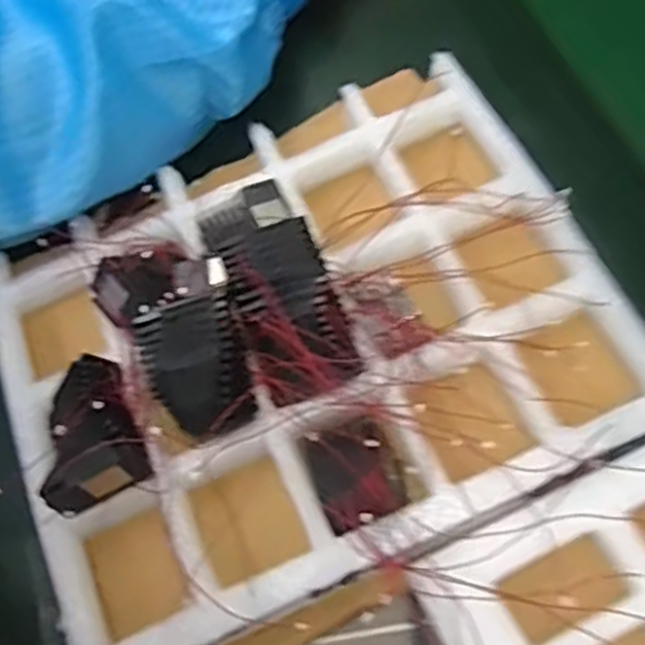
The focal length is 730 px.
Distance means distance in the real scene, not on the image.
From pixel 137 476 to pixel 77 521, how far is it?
0.099 feet

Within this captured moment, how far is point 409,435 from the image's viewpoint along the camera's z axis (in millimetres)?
282

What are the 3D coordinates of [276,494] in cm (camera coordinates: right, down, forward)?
(-2.0, 7.4, 30.4)

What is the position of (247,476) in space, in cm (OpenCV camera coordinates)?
(-3.2, 6.6, 30.6)

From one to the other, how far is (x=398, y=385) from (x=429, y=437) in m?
0.025

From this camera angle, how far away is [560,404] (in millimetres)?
290

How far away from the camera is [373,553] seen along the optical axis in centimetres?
26.1

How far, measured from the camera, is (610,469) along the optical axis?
0.272 meters

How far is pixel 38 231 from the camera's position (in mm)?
338

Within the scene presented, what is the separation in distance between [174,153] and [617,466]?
0.252m

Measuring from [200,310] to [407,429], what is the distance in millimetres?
94

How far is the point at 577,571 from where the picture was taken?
271mm

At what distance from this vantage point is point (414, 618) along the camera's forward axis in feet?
0.912

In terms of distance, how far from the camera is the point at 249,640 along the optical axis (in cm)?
28.0

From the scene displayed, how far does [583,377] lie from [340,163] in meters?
0.147

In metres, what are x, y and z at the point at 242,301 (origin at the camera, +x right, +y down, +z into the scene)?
(-0.033, -0.008, 0.297)

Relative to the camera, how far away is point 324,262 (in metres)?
0.316

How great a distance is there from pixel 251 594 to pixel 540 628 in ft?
0.354

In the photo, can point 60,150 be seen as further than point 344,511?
Yes
